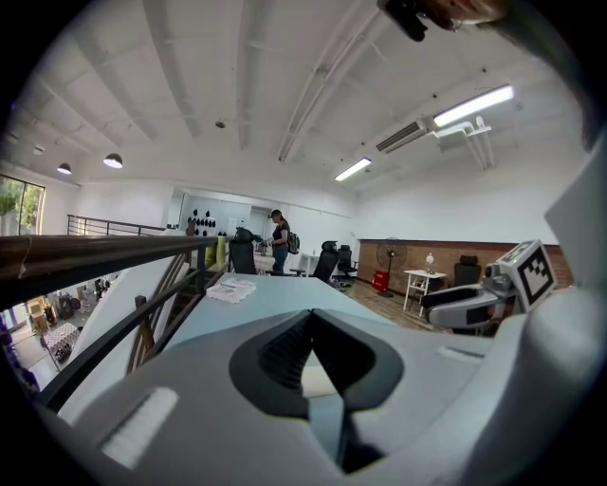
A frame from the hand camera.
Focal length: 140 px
Question: What's the depth of the point at (412, 270) in this frame? I need it in feet. Answer in JSON.
Answer: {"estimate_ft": 9.2}

Question: Distance from camera: which is greater, the point at (284, 160) or the point at (242, 116)? Answer in JSON.
Answer: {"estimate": "point at (284, 160)"}

Question: Would you say the point at (363, 183) or the point at (346, 137) is farther from the camera? Answer in JSON.
Answer: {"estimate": "point at (363, 183)"}

Question: what is distance of the point at (429, 216) to the camera
I need it in feet. Answer in JSON.
Answer: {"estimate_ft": 8.3}

